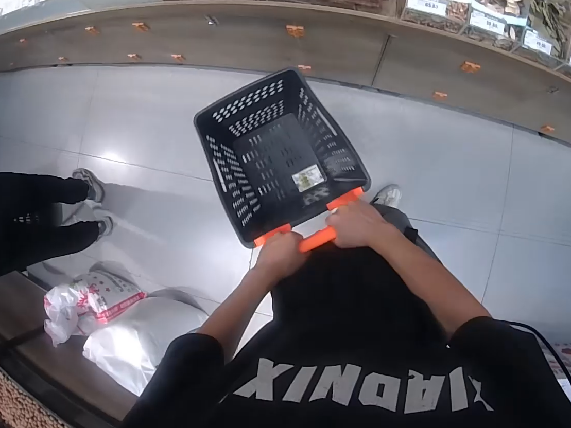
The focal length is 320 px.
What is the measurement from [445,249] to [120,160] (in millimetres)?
1902

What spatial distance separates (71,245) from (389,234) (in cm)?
185.6

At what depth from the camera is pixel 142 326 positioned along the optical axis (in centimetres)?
122.5

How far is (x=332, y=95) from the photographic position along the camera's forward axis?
1.414m

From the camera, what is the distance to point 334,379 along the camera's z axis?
260 mm

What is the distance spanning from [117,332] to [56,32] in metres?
1.392

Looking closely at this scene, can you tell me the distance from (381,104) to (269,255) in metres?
1.100

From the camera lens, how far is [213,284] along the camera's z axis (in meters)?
1.703

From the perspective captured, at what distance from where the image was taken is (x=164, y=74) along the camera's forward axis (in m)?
1.600

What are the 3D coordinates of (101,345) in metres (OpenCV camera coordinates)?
(-0.802, 0.587, 1.131)

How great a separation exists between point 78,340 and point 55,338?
0.144m

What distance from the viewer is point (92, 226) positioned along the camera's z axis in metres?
1.557

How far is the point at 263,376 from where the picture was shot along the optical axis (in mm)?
275

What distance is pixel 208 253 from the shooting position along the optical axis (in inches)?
65.90

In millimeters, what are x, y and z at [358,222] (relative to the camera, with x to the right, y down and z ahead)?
(130, 16, 563)

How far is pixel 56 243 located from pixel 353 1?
6.921 feet

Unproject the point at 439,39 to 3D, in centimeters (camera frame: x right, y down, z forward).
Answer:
(42.9, -48.3, 71.7)

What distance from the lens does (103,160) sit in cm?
172.4

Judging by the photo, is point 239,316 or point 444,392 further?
point 239,316
